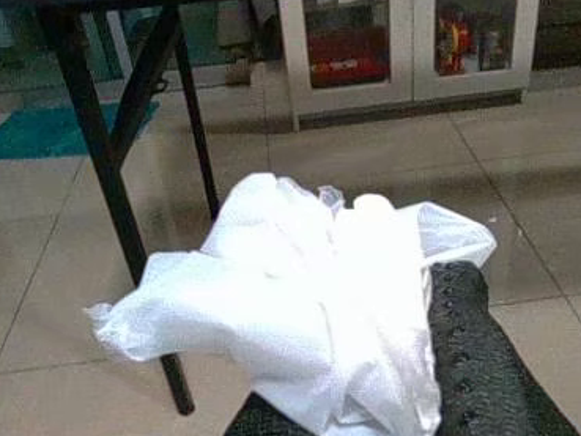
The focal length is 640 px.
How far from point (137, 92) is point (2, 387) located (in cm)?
60.3

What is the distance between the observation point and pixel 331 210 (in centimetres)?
8.4

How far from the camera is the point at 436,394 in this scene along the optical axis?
0.06 metres

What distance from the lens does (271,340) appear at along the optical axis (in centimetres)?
6.3

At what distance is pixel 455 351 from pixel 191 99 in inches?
52.83

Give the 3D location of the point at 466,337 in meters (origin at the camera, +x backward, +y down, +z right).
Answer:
(-0.069, 0.013, 0.019)

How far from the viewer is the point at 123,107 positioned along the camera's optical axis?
0.92 m

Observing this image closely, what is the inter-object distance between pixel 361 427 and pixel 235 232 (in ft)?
0.09

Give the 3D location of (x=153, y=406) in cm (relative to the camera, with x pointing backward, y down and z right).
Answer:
(-106.8, 31.4, -22.5)

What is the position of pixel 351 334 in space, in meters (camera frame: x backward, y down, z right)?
(-0.065, 0.012, 0.006)

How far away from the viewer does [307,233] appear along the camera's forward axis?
0.08 metres

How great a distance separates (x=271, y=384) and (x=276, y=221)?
0.067ft

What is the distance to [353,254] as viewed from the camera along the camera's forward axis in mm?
75

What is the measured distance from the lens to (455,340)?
0.224ft

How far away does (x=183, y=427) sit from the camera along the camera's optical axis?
102.7 cm

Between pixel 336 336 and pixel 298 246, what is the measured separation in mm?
14

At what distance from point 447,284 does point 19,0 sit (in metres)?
0.75

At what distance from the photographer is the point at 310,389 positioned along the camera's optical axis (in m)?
0.06
